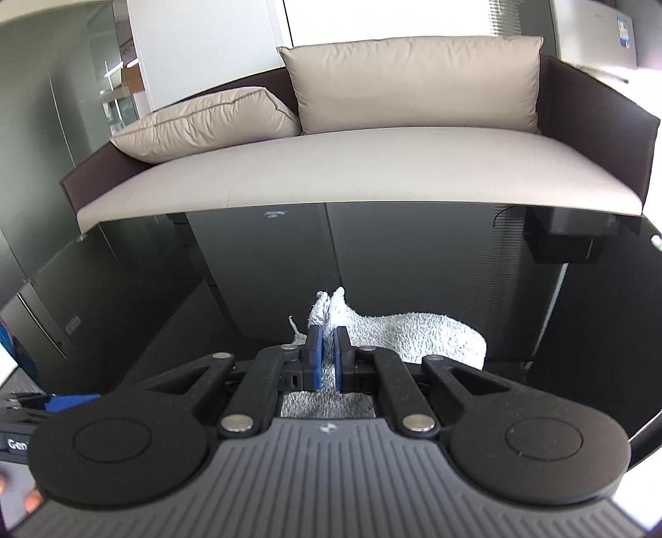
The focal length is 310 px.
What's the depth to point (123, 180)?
1310 mm.
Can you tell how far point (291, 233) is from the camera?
397 mm.
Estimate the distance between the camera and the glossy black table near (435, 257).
301 mm.
